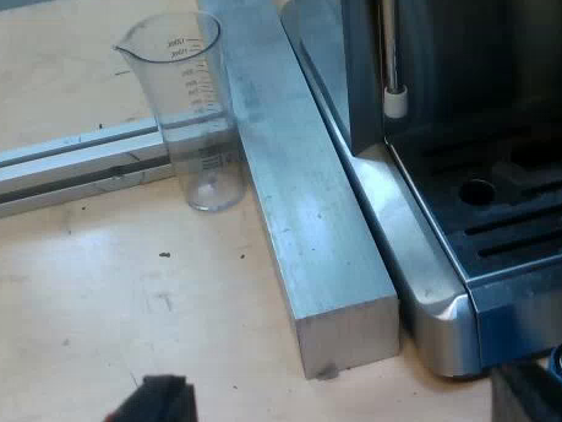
foreground pick, point (x=99, y=218) vs the long aluminium bar at (x=292, y=191)	the long aluminium bar at (x=292, y=191)
lens-to-espresso machine at (x=536, y=130) distance	412 mm
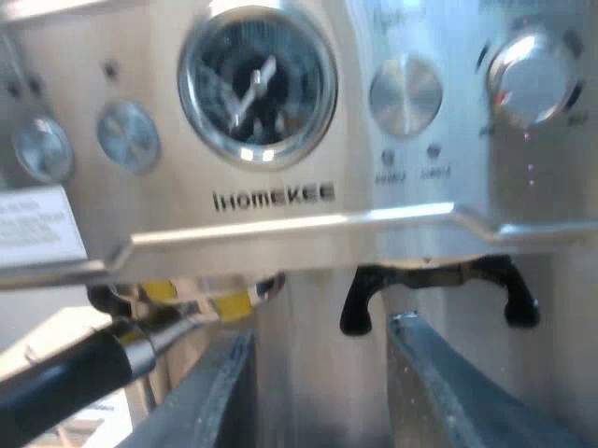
foreground pick, point (x=36, y=239) vs point (x=171, y=21)	point (x=171, y=21)
lens-to-machine at (x=402, y=215) distance	171 mm
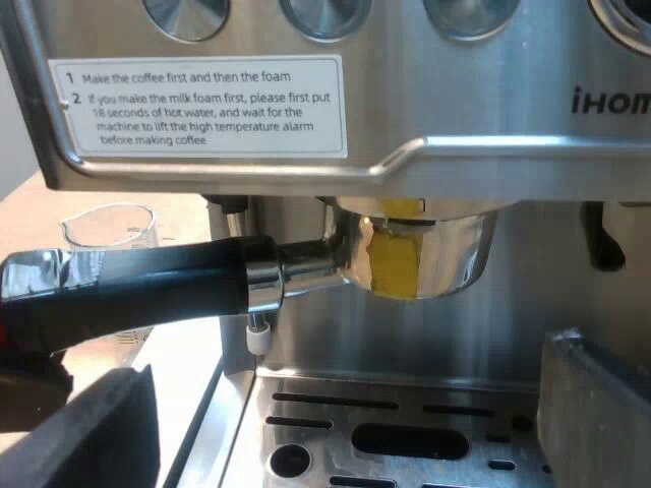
foreground pick, point (x=170, y=235) vs point (x=208, y=186)	point (x=208, y=186)
lens-to-machine at (x=488, y=154) distance	147 mm
